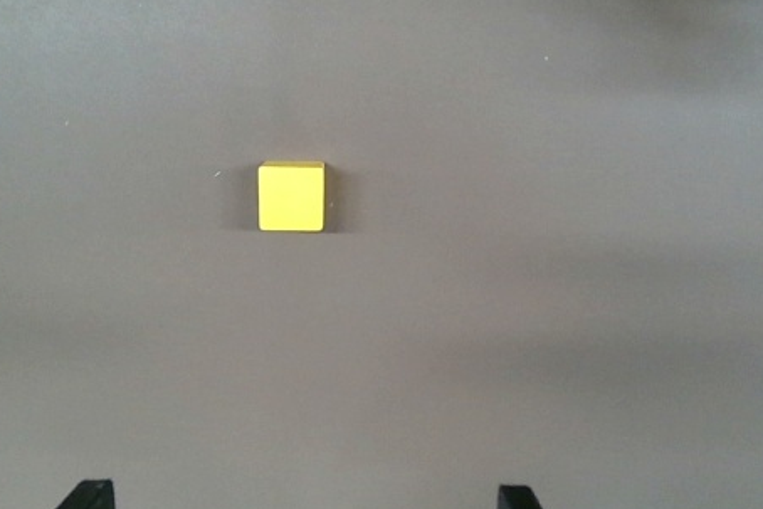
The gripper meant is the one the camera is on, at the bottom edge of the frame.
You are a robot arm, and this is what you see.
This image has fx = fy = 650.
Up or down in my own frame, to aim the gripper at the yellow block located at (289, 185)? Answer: up
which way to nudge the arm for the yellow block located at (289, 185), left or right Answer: left
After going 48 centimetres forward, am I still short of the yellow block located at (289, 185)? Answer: no
